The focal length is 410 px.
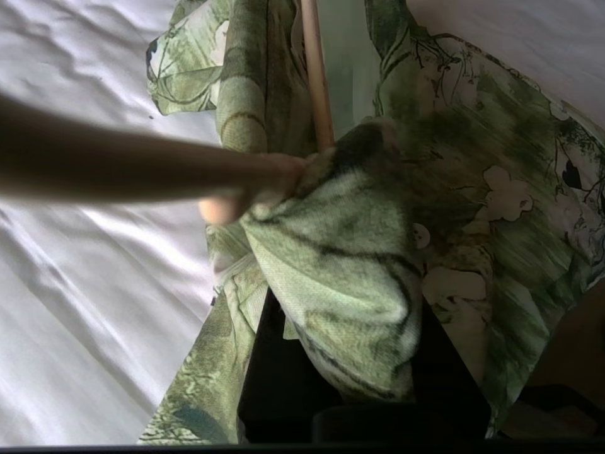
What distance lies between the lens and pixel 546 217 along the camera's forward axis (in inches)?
12.30

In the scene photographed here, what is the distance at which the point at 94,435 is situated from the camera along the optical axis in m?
0.23

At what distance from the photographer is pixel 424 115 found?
33.1cm

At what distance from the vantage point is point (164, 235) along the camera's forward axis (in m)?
0.28

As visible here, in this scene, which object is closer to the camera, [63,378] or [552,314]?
[63,378]

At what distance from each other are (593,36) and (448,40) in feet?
0.47

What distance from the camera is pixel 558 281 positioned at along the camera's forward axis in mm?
312

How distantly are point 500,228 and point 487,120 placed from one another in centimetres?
9.2

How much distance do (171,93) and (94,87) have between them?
4.39 inches

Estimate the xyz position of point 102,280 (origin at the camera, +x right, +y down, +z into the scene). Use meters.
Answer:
(-0.135, 0.036, 0.268)

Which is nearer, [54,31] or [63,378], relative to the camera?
[63,378]

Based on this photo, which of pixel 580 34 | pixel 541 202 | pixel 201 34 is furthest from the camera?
pixel 580 34

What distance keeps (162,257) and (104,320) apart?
0.178 ft

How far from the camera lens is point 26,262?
267 mm

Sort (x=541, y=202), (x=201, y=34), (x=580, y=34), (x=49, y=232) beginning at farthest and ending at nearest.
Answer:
(x=580, y=34), (x=541, y=202), (x=49, y=232), (x=201, y=34)

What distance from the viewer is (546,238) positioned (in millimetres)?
310

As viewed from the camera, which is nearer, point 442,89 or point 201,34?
point 201,34

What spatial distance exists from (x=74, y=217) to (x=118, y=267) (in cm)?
5.2

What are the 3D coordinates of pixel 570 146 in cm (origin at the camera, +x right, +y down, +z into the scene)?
(21.8, -6.5, 33.4)

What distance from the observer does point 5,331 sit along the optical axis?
25.0 cm

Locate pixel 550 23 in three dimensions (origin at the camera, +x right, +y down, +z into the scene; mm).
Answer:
(227, -187, 377)

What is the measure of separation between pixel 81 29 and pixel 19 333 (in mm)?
250

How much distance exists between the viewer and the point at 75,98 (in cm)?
31.2
